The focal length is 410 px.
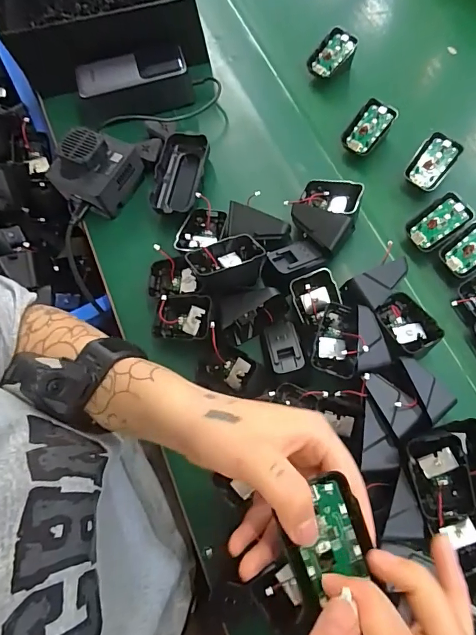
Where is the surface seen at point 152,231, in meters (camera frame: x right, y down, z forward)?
(-0.087, -0.099, 0.499)

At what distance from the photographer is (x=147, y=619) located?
1.035 feet

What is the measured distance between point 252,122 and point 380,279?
28.7cm

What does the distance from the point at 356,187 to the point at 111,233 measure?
284 mm

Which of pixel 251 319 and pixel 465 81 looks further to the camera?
pixel 465 81

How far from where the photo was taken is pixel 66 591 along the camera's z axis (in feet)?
0.772

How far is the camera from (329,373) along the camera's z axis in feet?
1.210

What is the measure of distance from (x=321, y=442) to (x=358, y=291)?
19.2 centimetres

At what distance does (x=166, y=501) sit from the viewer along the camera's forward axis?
1.485ft

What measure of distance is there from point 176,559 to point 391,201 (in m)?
0.456

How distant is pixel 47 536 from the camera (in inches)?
9.21

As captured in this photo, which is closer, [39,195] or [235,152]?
[235,152]

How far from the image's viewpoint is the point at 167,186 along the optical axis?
0.510 meters

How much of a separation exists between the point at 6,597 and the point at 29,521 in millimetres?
32

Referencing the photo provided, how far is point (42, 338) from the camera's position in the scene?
1.152ft

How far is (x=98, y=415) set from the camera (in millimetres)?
318

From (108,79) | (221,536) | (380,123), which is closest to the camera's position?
(221,536)

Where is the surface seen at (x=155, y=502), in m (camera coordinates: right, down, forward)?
(-0.075, 0.188, 0.443)

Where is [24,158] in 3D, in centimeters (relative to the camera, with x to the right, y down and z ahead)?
(-26.7, -21.0, 60.5)

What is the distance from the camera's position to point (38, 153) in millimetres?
602

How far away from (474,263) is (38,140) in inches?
22.45

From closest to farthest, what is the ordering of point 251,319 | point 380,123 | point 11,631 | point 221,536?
point 11,631 < point 221,536 < point 251,319 < point 380,123
